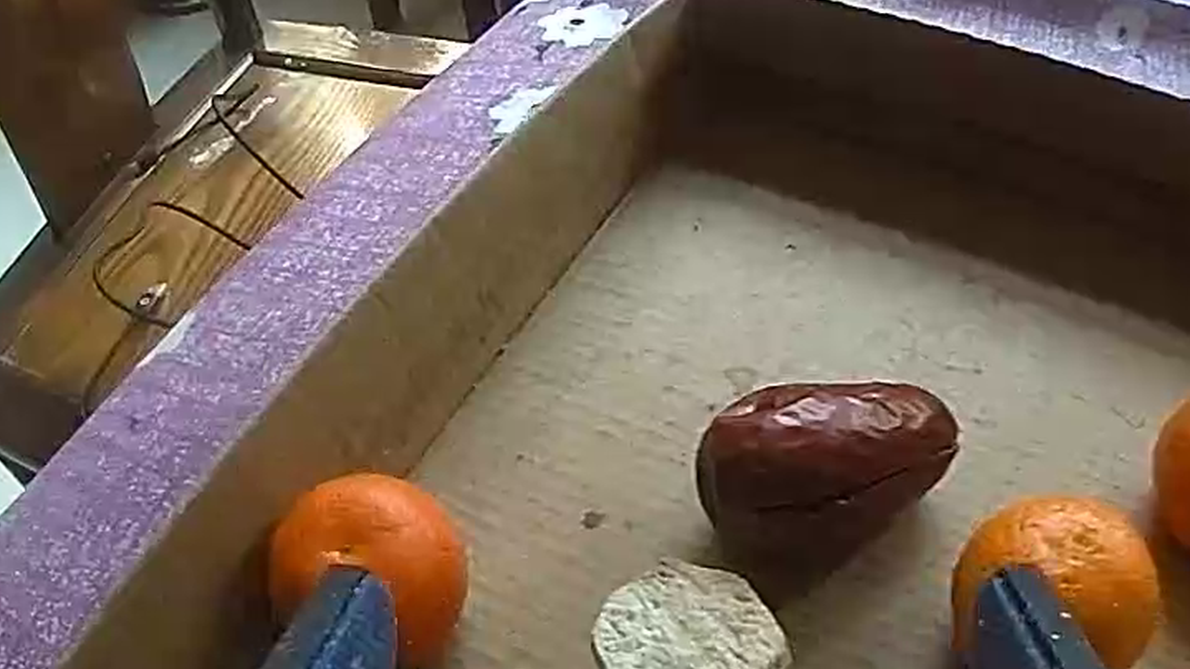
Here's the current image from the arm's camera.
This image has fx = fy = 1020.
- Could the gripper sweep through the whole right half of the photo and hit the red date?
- Yes
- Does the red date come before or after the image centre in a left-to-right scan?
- After
